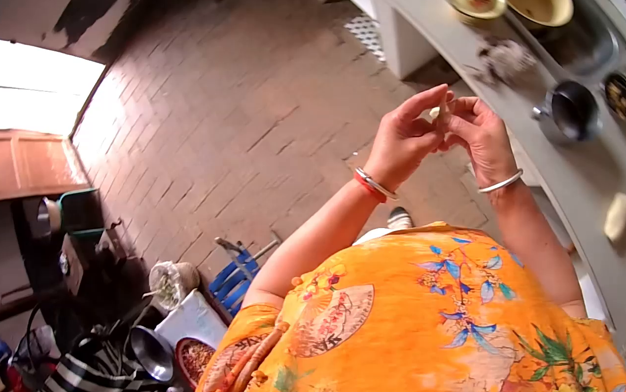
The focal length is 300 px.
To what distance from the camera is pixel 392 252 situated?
27.5 centimetres

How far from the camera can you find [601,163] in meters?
0.442

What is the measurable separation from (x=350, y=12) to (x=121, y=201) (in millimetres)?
1954

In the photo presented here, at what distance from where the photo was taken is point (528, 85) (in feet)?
1.620

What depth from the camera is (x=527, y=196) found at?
0.299 meters

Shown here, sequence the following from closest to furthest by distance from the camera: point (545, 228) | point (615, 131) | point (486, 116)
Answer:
point (545, 228) < point (486, 116) < point (615, 131)

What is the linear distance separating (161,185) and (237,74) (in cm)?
82.8

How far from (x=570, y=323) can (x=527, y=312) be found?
5.6 centimetres

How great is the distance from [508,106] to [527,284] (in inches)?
18.14

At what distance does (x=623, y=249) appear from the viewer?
0.425 m

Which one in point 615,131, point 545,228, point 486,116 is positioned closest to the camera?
point 545,228

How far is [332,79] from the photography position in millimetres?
1411

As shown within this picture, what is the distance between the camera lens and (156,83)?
186.7cm

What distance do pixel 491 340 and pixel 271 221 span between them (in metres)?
1.401

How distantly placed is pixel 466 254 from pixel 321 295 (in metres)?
0.141

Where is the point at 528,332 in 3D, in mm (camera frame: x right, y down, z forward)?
(166, 106, 175)

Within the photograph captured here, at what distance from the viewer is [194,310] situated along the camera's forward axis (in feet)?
3.805

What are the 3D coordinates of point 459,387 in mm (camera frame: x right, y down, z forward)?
(95, 130, 158)

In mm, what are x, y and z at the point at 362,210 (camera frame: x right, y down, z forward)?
(57, 17, 352)

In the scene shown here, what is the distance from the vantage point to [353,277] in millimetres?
255

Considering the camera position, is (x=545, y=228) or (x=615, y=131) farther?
(x=615, y=131)

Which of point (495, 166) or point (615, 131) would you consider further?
point (615, 131)
